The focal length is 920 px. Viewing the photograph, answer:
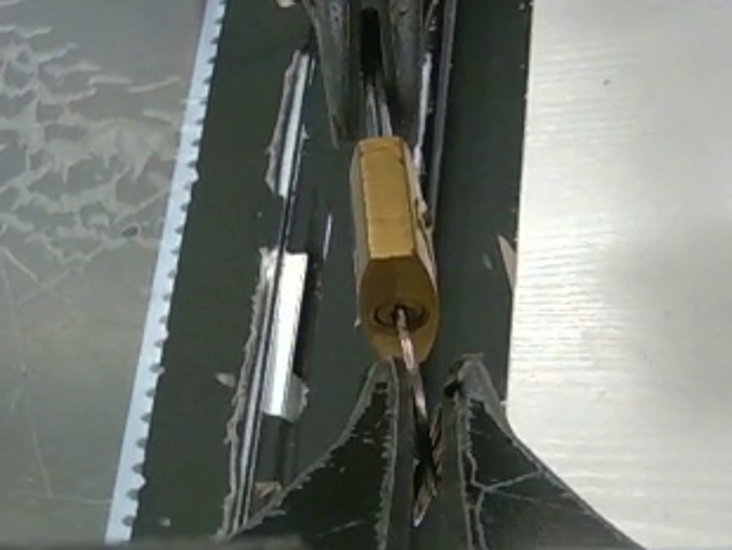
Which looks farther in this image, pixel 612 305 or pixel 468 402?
pixel 612 305

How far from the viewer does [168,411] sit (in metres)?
0.403

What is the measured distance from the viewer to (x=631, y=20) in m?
0.363

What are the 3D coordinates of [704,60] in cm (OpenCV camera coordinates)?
(13.0, -8.3, 34.4)

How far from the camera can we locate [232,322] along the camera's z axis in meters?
0.402

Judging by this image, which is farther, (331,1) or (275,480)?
(275,480)

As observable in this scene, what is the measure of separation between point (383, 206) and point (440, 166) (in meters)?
0.246

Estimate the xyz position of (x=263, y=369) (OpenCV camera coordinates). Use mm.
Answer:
(-42, 39, 388)

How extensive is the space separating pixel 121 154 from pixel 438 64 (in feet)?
0.545

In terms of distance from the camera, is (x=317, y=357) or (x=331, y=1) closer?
(x=331, y=1)

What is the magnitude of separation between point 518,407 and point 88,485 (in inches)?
7.69

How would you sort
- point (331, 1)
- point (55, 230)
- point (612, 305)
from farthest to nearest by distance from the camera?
1. point (55, 230)
2. point (612, 305)
3. point (331, 1)

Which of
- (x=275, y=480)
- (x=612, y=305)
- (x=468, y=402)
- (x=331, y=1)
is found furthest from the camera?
(x=275, y=480)

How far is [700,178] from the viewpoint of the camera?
331 mm

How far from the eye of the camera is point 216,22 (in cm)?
46.1

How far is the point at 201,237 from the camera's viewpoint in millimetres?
423

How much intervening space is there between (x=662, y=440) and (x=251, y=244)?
195 millimetres

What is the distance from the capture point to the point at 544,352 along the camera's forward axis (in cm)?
33.9

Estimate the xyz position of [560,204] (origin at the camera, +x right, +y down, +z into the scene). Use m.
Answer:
(0.076, -0.028, 0.354)

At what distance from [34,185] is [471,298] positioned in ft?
0.818

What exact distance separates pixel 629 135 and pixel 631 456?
12.3 centimetres

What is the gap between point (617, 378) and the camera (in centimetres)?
32.3

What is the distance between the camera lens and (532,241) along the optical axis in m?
0.355
